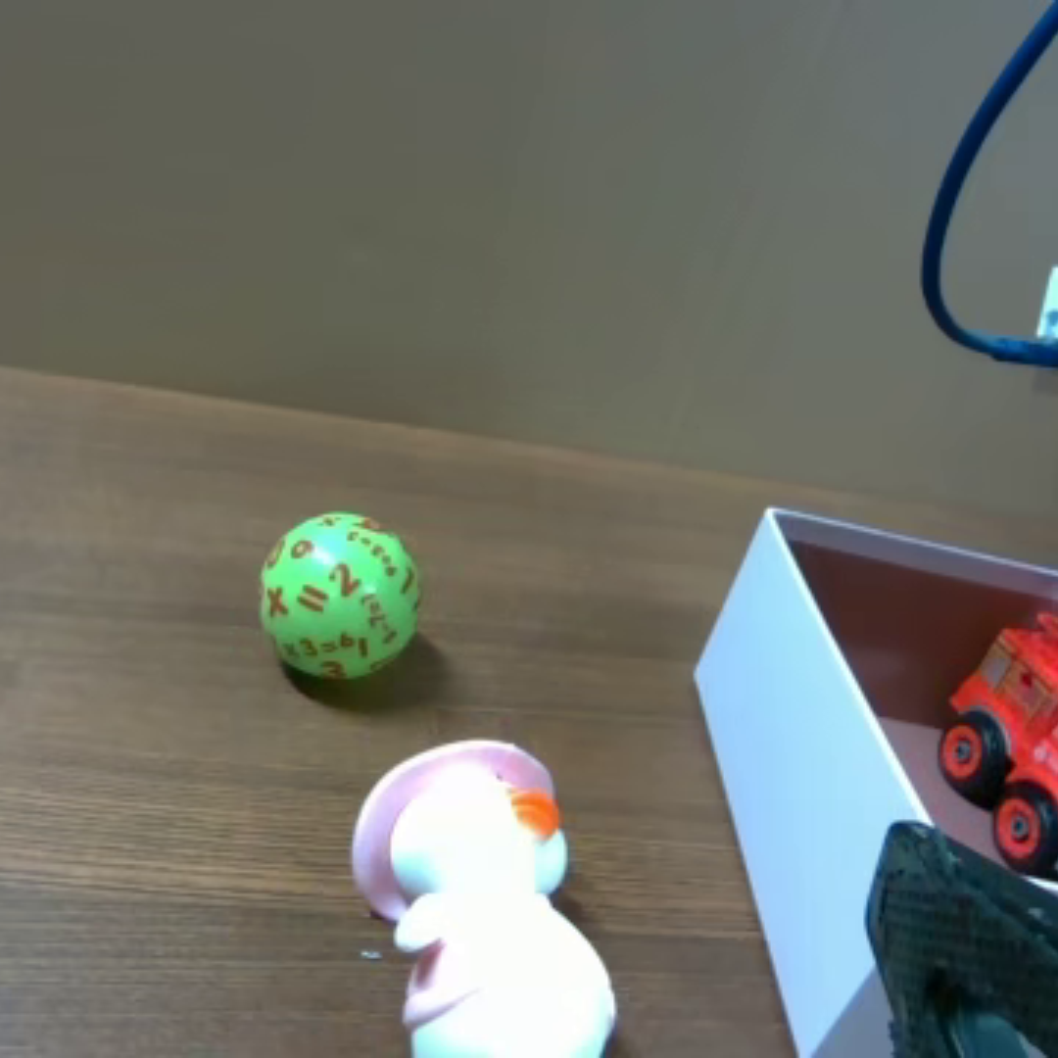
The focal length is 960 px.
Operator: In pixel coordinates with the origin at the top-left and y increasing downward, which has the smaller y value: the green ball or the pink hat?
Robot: the green ball
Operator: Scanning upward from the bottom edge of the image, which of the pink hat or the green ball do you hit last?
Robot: the green ball
